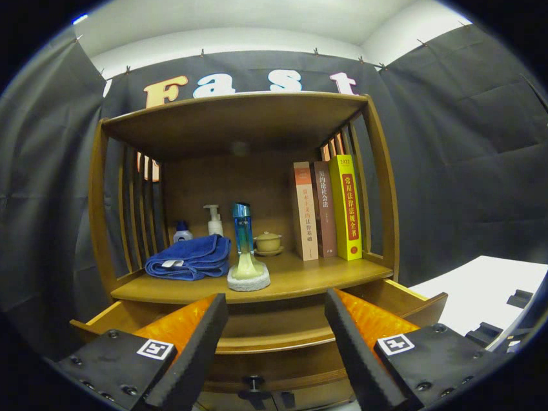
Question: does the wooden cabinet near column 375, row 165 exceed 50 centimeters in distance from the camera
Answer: no

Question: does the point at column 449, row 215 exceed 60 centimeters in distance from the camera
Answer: yes

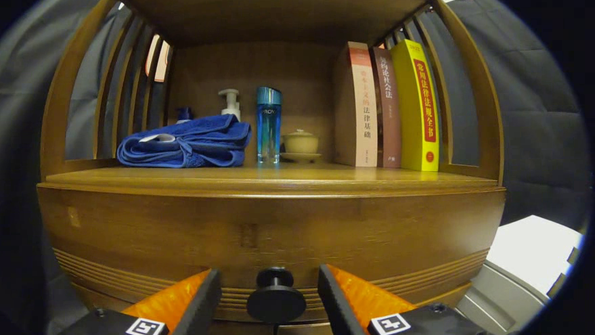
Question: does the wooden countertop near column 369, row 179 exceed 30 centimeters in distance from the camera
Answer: no

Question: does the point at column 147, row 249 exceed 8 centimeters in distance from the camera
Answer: yes

